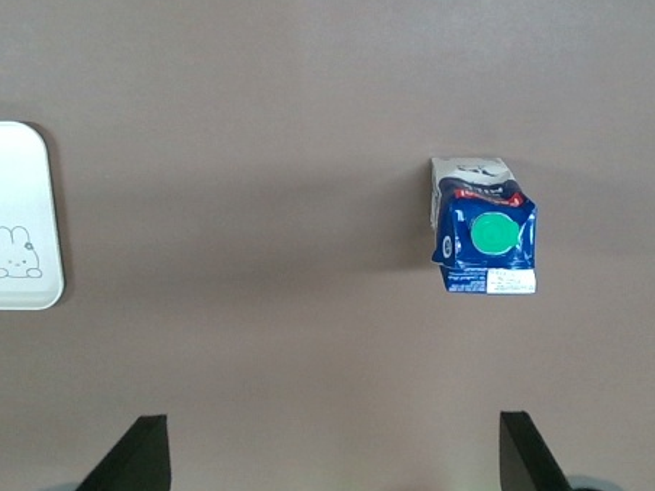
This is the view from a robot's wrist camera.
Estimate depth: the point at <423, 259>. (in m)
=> Roughly 0.631 m.
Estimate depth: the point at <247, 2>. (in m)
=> Roughly 0.574 m.
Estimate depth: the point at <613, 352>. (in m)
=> Roughly 0.638 m.
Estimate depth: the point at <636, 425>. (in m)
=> Roughly 0.661 m.
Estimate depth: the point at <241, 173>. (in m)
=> Roughly 0.626 m.
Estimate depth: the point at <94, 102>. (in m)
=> Roughly 0.621 m.
